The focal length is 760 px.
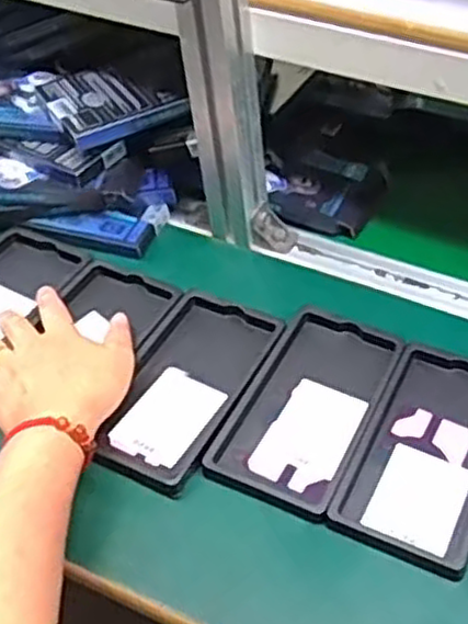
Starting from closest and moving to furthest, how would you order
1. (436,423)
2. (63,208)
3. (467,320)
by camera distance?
(436,423) → (467,320) → (63,208)

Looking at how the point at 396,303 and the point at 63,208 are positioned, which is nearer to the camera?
the point at 396,303

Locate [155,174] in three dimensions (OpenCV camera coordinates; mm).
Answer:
(-72, -129, 718)

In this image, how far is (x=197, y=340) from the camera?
0.623 meters

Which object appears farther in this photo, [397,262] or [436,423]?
[397,262]

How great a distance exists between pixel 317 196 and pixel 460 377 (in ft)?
0.740

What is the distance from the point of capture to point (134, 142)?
28.09 inches

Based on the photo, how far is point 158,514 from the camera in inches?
21.29

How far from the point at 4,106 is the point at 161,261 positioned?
0.676ft

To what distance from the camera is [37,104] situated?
2.377ft

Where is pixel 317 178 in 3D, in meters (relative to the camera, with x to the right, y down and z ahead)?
(0.081, -0.132, 0.734)

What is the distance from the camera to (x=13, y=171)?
0.713m

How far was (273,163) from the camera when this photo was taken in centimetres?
73.9

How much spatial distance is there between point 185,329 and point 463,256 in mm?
247

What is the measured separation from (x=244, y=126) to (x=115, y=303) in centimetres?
18.2

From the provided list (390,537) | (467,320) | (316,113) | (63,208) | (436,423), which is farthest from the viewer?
(316,113)

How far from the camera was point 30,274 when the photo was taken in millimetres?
693

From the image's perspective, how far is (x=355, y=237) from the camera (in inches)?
27.00

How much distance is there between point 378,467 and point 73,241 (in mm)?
340

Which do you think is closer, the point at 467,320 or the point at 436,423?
the point at 436,423

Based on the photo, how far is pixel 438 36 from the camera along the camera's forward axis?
0.502 meters

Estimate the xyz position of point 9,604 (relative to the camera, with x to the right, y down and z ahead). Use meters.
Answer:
(-0.111, 0.146, 0.426)

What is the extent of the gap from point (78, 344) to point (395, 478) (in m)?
0.248
